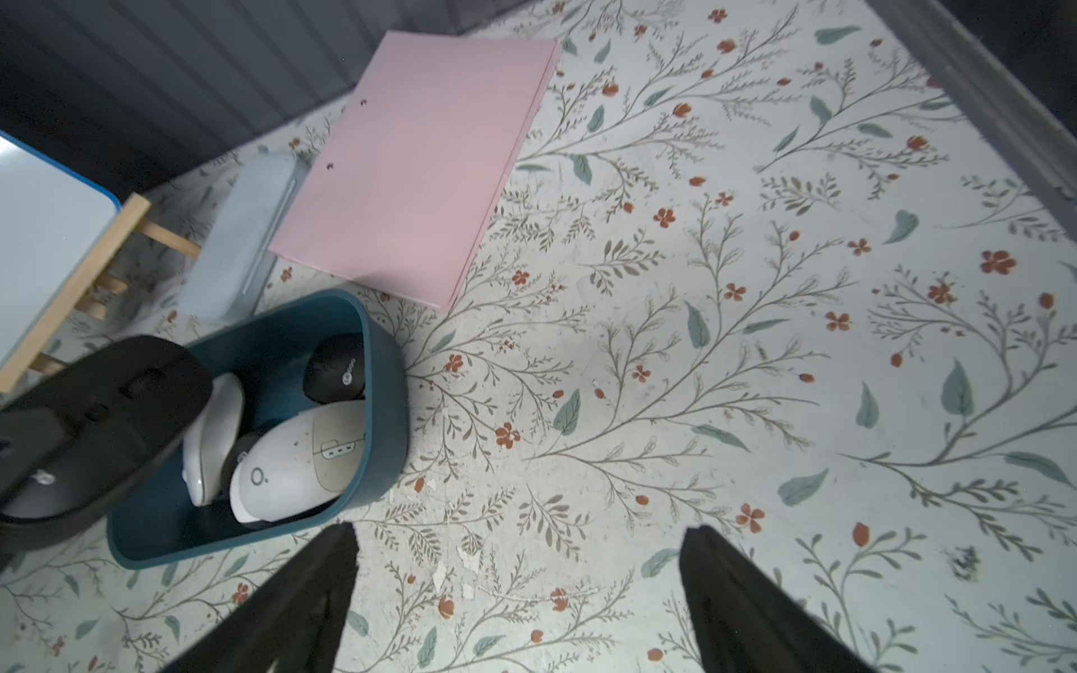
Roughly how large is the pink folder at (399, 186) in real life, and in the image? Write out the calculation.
Real size ≈ 30.7 cm
Edges: (358, 283), (464, 37)
Size in the image = sqrt((464 - 358)^2 + (283 - 37)^2) = 268 px
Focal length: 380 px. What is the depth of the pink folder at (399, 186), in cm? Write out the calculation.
Depth = focal length * real size / size in the image = 380 * 30.7 / 268 = 43.5 cm
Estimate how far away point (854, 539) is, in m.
0.212
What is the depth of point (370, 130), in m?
0.438
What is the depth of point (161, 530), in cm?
31.8
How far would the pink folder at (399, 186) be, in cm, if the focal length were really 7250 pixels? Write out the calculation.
Depth = focal length * real size / size in the image = 7250 * 30.7 / 268 = 830.5 cm
